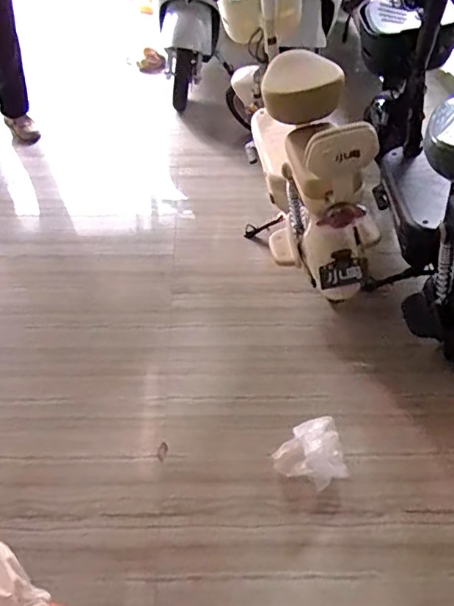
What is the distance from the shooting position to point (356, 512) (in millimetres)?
1358

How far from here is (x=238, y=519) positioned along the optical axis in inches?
52.96

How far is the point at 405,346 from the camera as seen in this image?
5.601ft

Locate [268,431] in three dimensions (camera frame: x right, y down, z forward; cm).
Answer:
(11.8, 37.0, 149.8)

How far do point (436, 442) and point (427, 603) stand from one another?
0.435 m

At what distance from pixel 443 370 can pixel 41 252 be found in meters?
1.473

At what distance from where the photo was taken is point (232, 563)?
127.6 centimetres

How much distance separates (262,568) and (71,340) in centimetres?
90.8

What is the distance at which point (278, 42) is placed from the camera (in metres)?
2.003

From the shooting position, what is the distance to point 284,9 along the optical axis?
1.917 metres

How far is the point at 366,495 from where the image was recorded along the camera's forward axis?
138.9 centimetres

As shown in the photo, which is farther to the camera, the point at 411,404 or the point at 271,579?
the point at 411,404

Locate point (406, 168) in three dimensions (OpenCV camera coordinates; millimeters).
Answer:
(651, -488, 1896)

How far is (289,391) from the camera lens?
1577 mm

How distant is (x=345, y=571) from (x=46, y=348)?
1088mm

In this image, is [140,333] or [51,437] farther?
[140,333]

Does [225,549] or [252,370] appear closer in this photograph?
[225,549]

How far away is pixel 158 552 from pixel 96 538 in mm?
159

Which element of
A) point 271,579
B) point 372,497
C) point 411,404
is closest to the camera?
point 271,579

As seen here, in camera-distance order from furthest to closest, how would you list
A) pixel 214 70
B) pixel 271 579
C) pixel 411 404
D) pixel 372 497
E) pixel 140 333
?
pixel 214 70 → pixel 140 333 → pixel 411 404 → pixel 372 497 → pixel 271 579

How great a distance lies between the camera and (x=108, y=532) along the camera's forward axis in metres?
1.305

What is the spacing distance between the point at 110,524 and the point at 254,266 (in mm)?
944

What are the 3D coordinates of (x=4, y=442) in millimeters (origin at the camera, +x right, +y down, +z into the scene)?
(-626, 392, 1439)
